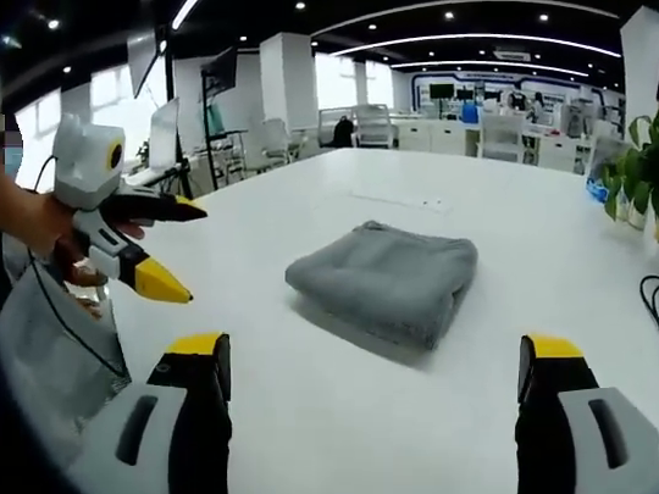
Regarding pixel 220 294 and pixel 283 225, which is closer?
pixel 220 294

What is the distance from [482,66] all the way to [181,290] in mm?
7656

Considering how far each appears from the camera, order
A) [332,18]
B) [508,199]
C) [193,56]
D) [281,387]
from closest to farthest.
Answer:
1. [281,387]
2. [508,199]
3. [332,18]
4. [193,56]

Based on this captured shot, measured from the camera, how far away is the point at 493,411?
14.5 centimetres

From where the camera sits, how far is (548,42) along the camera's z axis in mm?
2523

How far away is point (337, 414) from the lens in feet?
0.591

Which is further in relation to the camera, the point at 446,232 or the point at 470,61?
the point at 470,61

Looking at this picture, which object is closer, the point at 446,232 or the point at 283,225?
the point at 446,232

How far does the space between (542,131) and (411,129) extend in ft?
4.974

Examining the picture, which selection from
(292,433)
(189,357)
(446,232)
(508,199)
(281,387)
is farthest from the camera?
(508,199)

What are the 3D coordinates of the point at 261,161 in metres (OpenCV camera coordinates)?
(-0.924, -1.105, 3.212)

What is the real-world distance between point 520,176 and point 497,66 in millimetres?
6880

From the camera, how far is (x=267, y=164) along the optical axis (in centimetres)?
310.4

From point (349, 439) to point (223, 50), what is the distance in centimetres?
584.8

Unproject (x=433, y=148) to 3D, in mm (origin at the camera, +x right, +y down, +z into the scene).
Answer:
(1108, -1064, 2468)

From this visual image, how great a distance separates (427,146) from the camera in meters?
2.508

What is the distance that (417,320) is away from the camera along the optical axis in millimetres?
211

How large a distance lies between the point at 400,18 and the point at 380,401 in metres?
5.459

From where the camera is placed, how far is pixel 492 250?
33.4 cm

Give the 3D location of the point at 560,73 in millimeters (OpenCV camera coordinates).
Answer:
(5732, -4360, 3346)

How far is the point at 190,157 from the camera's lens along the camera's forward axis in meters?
2.227

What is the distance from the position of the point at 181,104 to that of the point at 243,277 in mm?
4911

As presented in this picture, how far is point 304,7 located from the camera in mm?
2837
